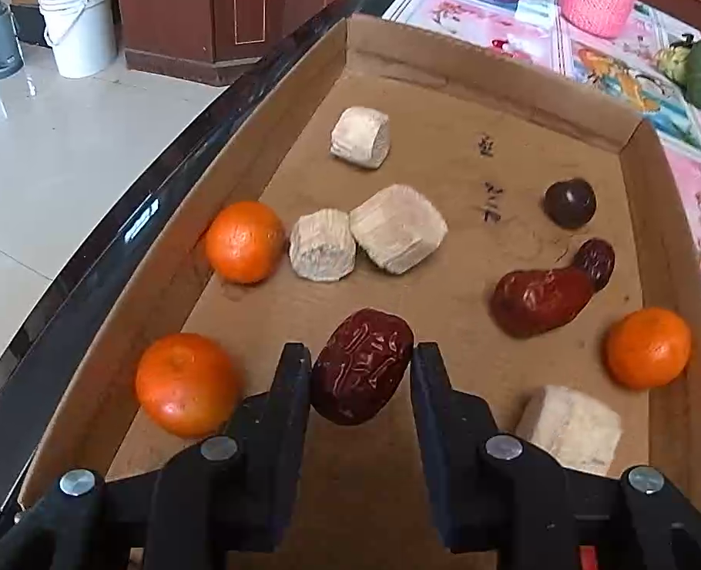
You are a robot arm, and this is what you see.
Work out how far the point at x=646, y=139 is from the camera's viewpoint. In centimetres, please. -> 23.8 centimetres
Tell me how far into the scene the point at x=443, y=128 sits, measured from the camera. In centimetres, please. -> 25.6 centimetres
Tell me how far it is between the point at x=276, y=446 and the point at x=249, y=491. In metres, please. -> 0.011 metres
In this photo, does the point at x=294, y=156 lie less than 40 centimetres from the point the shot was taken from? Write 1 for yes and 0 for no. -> 1
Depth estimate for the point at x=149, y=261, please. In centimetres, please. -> 14.6 centimetres
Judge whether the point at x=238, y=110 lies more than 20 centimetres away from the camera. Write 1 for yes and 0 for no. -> 1
